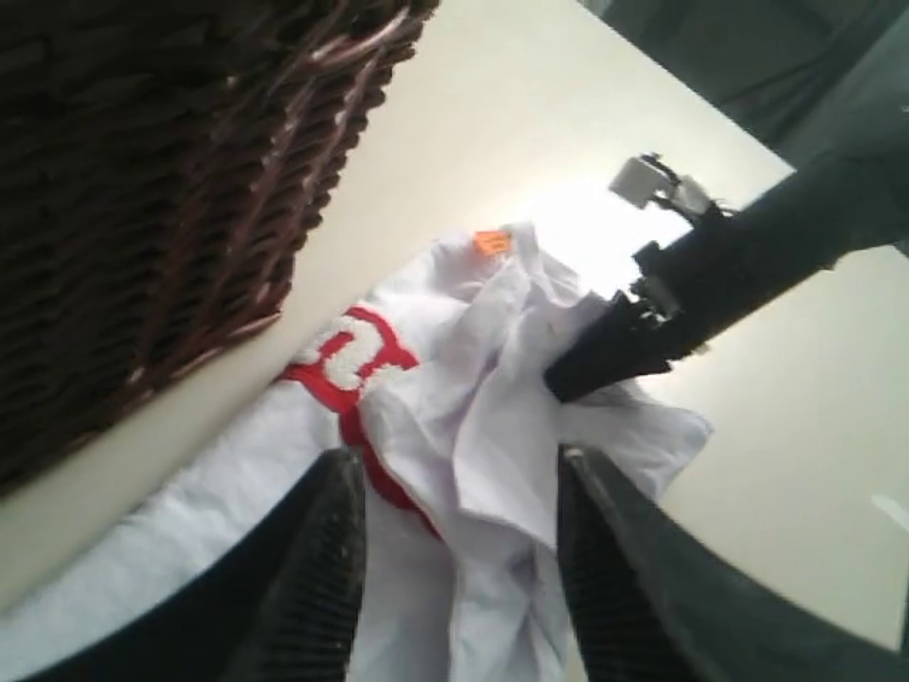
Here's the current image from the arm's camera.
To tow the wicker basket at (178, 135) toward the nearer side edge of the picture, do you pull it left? yes
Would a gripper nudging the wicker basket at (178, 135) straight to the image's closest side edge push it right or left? left
